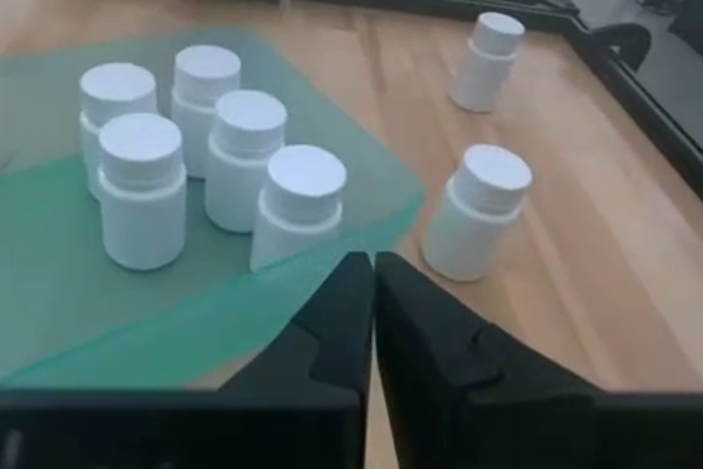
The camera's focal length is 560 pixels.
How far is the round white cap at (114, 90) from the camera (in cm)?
26.9
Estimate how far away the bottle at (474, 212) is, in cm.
28.4
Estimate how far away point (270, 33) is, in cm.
50.1
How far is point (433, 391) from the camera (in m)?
0.072
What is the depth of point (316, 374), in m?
0.063
